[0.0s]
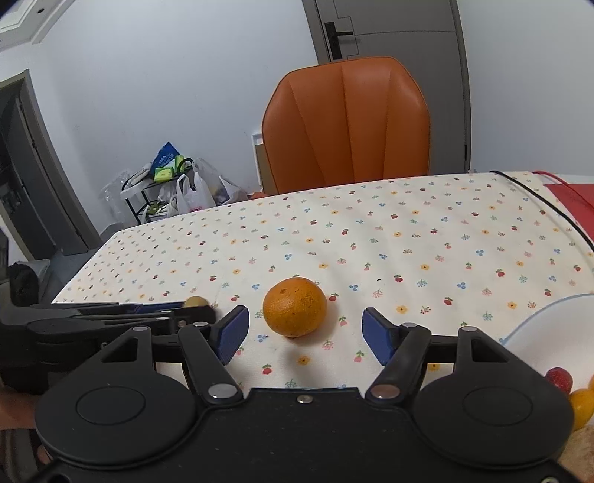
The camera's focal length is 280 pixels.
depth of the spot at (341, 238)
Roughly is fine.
That's 27 cm.
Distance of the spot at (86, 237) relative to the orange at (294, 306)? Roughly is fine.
Close to 306 cm.
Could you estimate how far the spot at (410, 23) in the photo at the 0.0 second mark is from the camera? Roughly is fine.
Roughly 112 cm.
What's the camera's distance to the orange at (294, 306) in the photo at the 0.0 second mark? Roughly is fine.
Approximately 18 cm.
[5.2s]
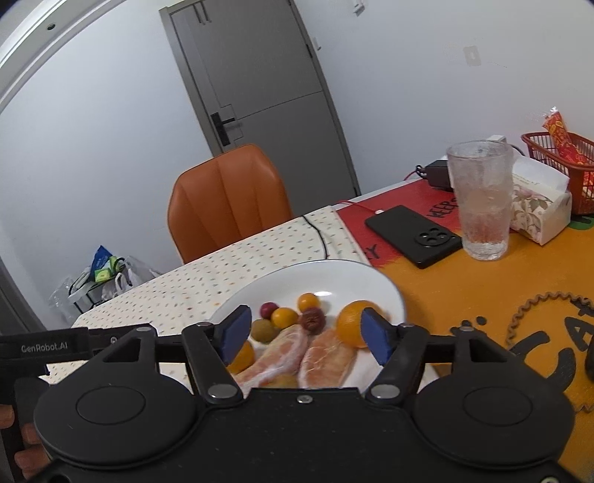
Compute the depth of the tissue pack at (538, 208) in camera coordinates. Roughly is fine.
Depth: 24 cm.
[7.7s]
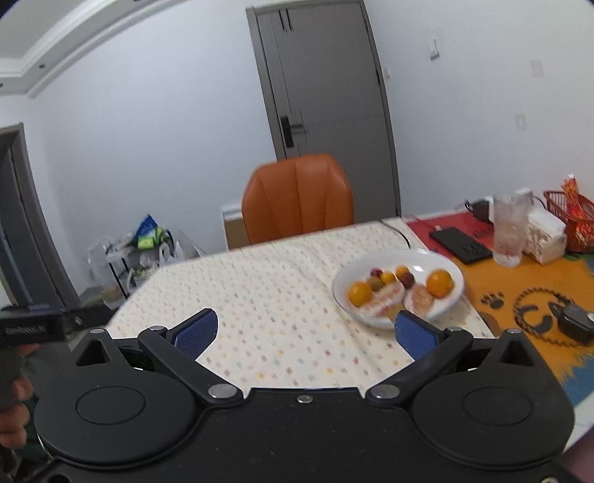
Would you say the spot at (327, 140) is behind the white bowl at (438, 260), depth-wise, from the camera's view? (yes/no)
Yes.
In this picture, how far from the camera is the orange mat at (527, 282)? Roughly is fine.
Somewhere near 37 cm.
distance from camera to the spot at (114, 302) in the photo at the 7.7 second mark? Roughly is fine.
Around 213 cm.
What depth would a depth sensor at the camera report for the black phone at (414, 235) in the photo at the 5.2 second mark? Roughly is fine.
The black phone at (414, 235) in the photo at the 5.2 second mark sits about 36 cm away.
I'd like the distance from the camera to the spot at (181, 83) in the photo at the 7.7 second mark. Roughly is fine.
172 cm or so.
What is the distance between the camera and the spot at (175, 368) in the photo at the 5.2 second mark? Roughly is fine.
Somewhere near 29 cm.
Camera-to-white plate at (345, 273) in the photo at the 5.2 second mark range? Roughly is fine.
Roughly 30 cm from the viewpoint.
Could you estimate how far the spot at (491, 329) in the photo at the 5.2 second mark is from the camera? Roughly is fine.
It's roughly 20 cm from the lens.
